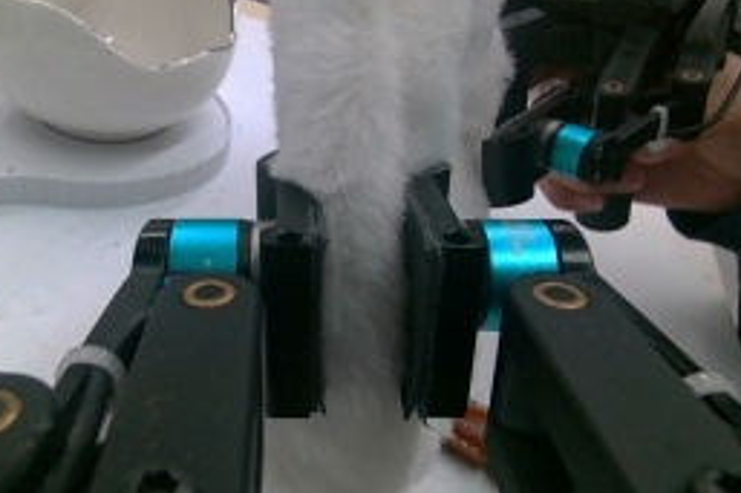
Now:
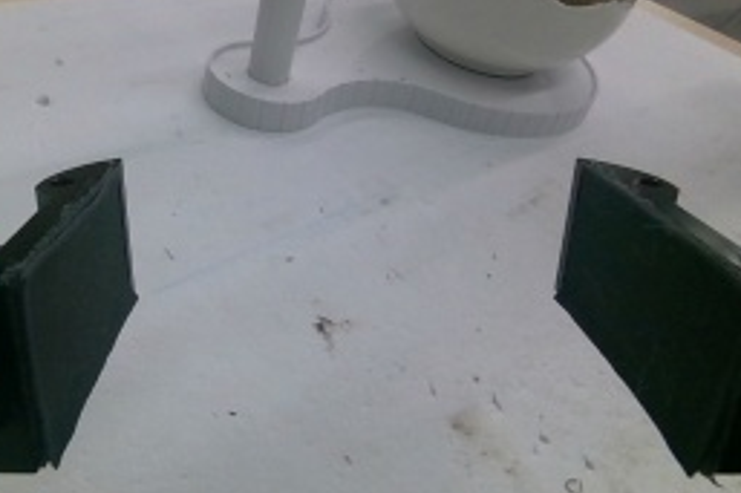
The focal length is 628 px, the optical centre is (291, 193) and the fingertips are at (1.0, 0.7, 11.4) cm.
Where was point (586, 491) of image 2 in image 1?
out of view
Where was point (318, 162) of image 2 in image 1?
out of view
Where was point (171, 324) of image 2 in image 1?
out of view
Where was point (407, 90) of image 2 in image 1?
[15, 183]
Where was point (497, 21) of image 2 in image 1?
[95, 92]
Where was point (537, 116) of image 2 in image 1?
[167, 176]
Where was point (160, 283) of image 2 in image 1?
out of view
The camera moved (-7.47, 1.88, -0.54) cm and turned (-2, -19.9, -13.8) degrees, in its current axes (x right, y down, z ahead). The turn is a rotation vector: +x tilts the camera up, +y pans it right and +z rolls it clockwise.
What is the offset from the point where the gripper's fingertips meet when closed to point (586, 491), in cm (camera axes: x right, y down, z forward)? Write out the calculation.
In image 1: out of view, so can't triangulate
Depth ≈ 17.7 cm
Right of the camera = (x - centre x) × depth / focal length = (586 - 291) × 17.7 / 628 = 8.3 cm
Down from the camera = (y - centre y) × depth / focal length = (491 - 193) × 17.7 / 628 = 8.4 cm
From the fingertips = (right, down, depth) - fingertips = (8.3, 8.4, 17.7) - (1.0, 0.7, 11.4) = (7.3, 7.7, 6.3) cm
Between the fingers? no
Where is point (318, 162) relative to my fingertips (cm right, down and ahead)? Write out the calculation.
In image 1: out of view, so can't triangulate
Depth ≈ 27.2 cm
Right of the camera = (x - centre x) × depth / focal length = (318 - 291) × 27.2 / 628 = 1.2 cm
Down from the camera = (y - centre y) × depth / focal length = (162 - 193) × 27.2 / 628 = -1.3 cm
From the fingertips = (right, down, depth) - fingertips = (1.2, -1.3, 27.2) - (1.0, 0.7, 11.4) = (0.2, -2.0, 15.8) cm
Between the fingers? no
